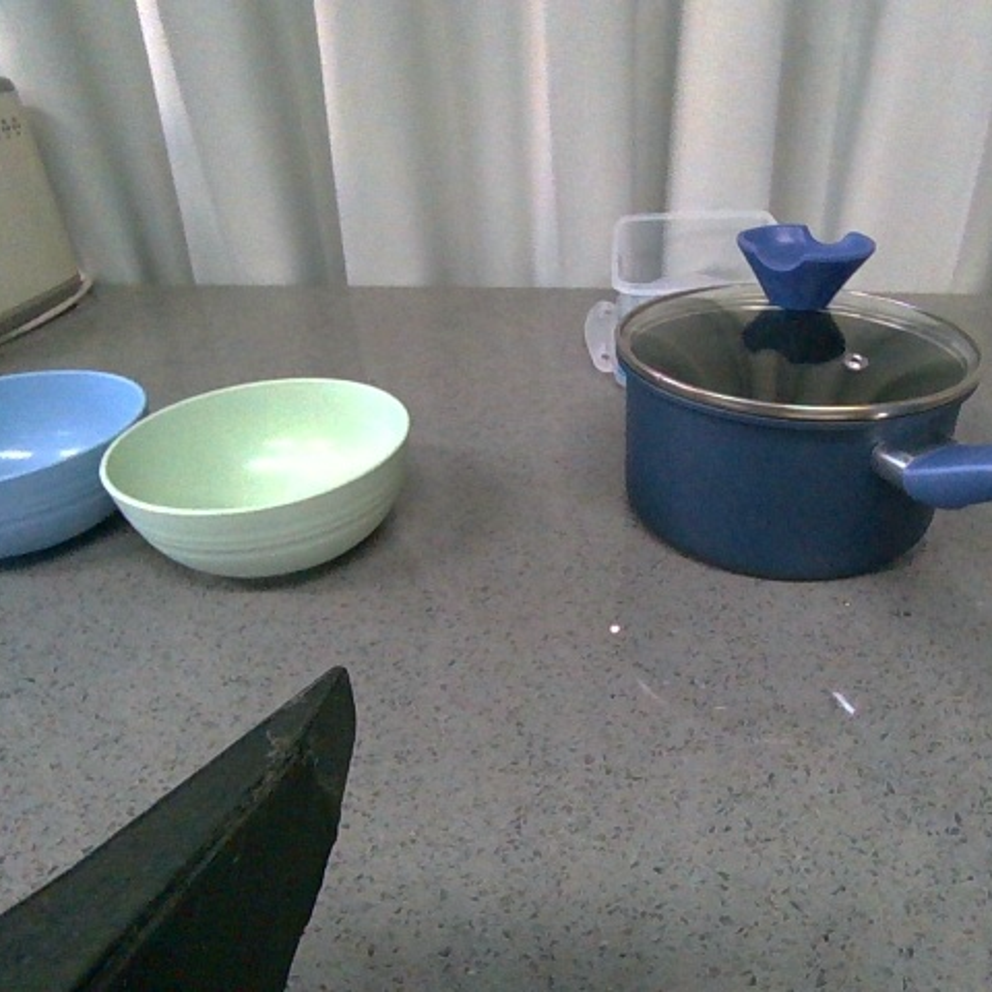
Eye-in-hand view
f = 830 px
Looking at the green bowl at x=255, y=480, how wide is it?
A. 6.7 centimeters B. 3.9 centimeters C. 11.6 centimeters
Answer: C.
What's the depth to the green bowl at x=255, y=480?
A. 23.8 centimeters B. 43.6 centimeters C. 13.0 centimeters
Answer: B.
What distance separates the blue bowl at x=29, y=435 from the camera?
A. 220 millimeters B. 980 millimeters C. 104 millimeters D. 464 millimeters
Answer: D.
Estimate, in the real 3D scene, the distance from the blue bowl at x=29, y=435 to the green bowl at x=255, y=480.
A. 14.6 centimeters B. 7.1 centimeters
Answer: A.
